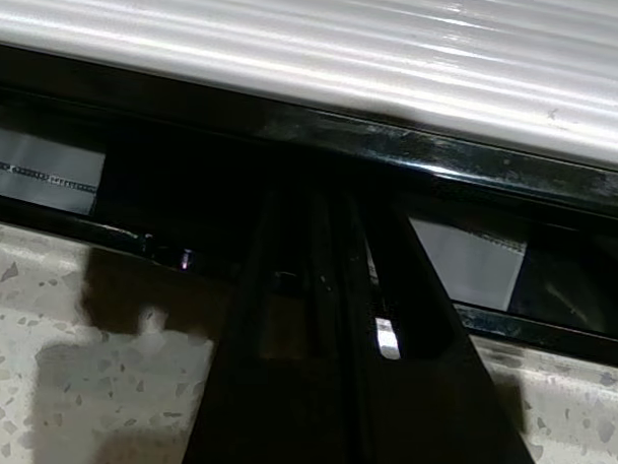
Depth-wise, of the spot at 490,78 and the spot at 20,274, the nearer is the spot at 490,78.
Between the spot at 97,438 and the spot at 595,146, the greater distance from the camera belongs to the spot at 97,438.
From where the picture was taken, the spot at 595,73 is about 0.104 m away.
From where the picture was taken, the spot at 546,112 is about 0.103 m away.
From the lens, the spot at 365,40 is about 0.104 m away.
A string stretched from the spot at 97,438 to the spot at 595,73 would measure 0.131 m.
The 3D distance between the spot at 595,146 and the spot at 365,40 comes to 0.038 m.
